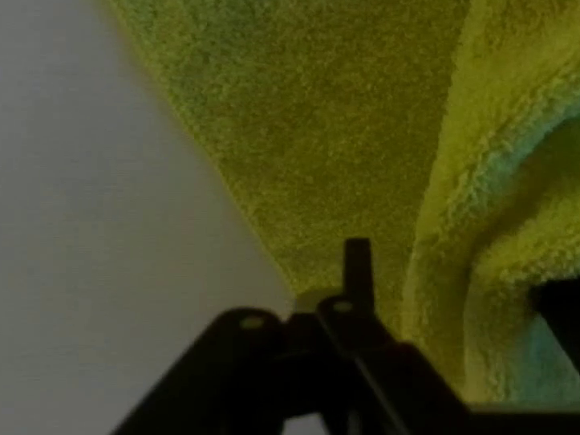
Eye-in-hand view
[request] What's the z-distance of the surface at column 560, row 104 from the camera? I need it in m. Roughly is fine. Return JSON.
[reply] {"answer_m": 0.13}
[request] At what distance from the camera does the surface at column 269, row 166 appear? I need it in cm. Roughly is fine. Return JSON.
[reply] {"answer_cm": 22}
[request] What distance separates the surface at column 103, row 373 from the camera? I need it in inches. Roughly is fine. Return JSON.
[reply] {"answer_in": 13}
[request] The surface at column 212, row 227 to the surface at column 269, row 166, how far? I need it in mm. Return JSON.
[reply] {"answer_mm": 41}
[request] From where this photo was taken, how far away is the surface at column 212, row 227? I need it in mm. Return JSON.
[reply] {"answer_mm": 245}
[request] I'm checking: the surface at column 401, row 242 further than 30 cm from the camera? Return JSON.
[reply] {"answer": false}
